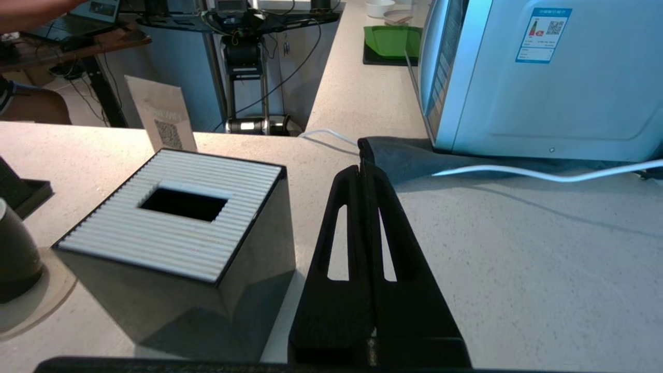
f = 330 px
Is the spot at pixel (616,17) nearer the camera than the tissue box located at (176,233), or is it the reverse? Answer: The tissue box located at (176,233).
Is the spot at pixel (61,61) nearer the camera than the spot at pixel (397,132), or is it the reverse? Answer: The spot at pixel (397,132).
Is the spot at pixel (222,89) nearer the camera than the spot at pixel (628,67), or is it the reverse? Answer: The spot at pixel (628,67).
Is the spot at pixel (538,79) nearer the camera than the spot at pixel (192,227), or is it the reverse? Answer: The spot at pixel (192,227).
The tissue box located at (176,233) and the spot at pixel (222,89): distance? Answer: Roughly 1.560m.
